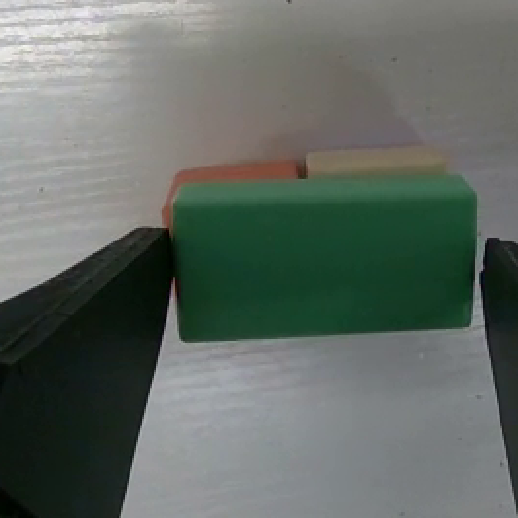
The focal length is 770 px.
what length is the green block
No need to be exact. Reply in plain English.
close to 6 cm

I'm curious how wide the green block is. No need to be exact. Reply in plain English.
Looks like 3 cm.

